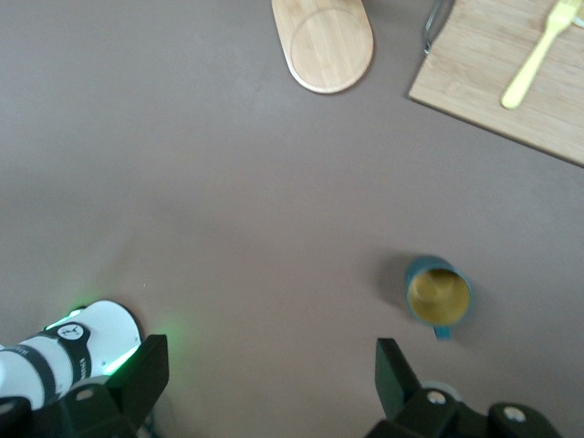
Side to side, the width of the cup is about 4 inches.
